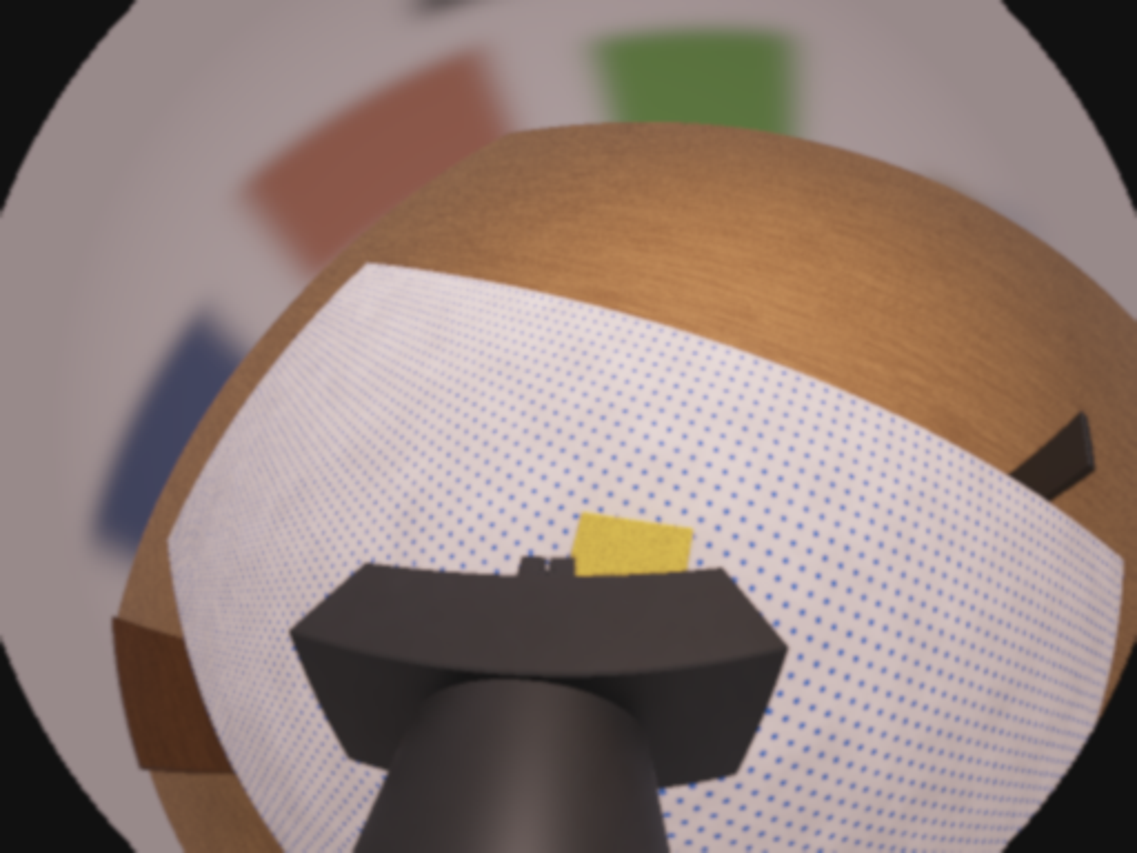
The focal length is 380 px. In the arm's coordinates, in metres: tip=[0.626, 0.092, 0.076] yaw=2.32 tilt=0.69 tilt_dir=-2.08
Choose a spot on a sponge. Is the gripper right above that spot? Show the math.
Sponge: at (629, 545)
Where the gripper would land if it went straight down: (603, 598)
Error right in the image ≈ 0.026 m
Error up in the image ≈ 0.038 m
Image right, in the arm's axes = (cos(yaw), sin(yaw)) = (cos(2.32), sin(2.32)) = (-0.681, 0.732)
Image up, in the arm's axes = (-sin(yaw), cos(yaw)) = (-0.732, -0.681)
Move = error right × image right + error up × image up = 0.026 × (-0.681, 0.732) + 0.038 × (-0.732, -0.681) = (-0.046, -0.007) m
Target = tip + move = (0.626, 0.092) + (-0.046, -0.007) = (0.580, 0.085) m
Length of the move = √((-0.046)² + (-0.007)²) = 0.047 m
Lined up (within 0.02 m)? 0.047 ≥ 0.02, so no
